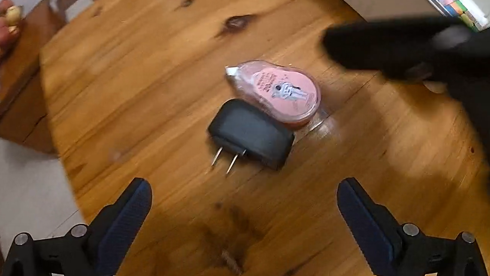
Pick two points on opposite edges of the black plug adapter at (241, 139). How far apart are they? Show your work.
Actual span ≈ 5.8 cm
Opposite edges: (211, 121), (283, 165)
Span in pixels = √((283 - 211)² + (165 - 121)²) = 84 px
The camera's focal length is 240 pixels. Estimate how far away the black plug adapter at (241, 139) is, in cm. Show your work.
Distance = focal length · actual span / span in pixels = 240 · 5.8 / 84 = 16.6 cm
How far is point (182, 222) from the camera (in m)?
0.16
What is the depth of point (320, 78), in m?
0.20
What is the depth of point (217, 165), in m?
0.18
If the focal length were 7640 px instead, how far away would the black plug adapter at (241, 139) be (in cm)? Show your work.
Distance = focal length · actual span / span in pixels = 7640 · 5.8 / 84 = 527.5 cm
